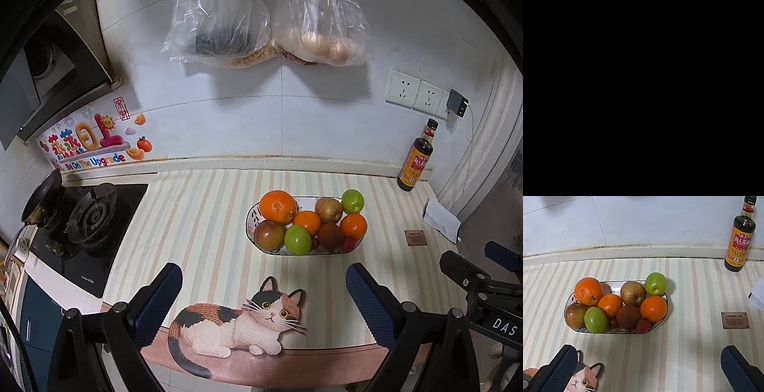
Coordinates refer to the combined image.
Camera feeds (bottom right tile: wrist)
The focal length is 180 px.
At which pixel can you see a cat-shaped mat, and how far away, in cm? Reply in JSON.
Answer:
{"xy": [576, 386], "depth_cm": 35.6}

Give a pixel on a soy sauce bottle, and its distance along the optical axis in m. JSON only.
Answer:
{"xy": [741, 235], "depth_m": 0.401}

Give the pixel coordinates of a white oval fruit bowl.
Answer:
(569, 302)

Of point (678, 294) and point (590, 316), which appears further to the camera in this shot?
point (678, 294)

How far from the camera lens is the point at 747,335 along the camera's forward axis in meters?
0.382

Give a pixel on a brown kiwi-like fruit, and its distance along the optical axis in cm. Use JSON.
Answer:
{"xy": [629, 316], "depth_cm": 39.4}

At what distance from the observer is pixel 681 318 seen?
43.6cm

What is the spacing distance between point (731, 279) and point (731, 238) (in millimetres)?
123

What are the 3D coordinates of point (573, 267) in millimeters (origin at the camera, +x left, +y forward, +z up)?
(247, 597, 92)

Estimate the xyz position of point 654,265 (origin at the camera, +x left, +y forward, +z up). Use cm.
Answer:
(-3.3, 55.4, 8.8)

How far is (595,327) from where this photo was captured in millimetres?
378

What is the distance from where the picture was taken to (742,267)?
491mm

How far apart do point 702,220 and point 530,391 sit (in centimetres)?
51.9

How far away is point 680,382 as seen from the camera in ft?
1.124

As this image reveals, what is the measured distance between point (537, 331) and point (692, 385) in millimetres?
442

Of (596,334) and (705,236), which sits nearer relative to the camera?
(596,334)

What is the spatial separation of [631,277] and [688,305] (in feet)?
0.631

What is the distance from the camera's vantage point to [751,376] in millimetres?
72

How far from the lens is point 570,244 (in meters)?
0.574

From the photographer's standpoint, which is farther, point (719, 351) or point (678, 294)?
point (678, 294)

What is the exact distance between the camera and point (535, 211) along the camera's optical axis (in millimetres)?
454
